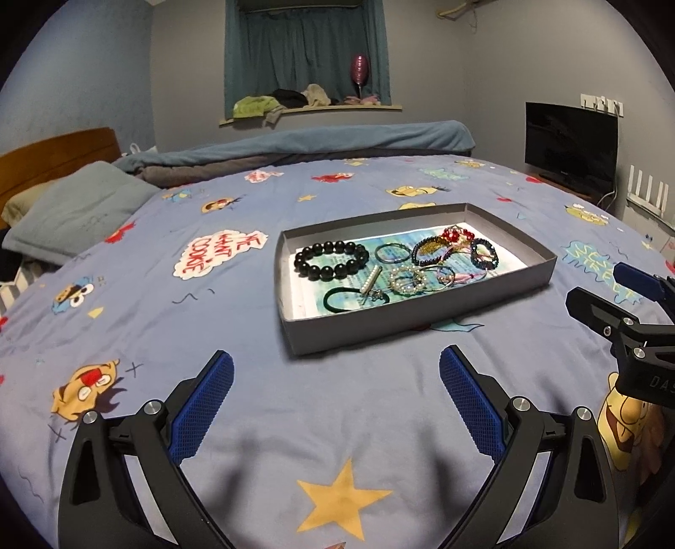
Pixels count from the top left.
the spot at (371,326) depth value - 19.3cm.
lens-to-spot at (141,281) distance - 31.3cm.
true distance the cartoon-print bedspread near (236,422) to the shallow grey tray near (422,320) - 16.0cm.
more distant of the cartoon-print bedspread near (236,422) / the spot at (285,184) - The spot at (285,184).
camera range to the shallow grey tray near (422,320) - 20.2cm.
the spot at (465,93) depth from viewpoint - 181.3cm.
more distant of the spot at (352,275) / the spot at (440,444) - The spot at (352,275).
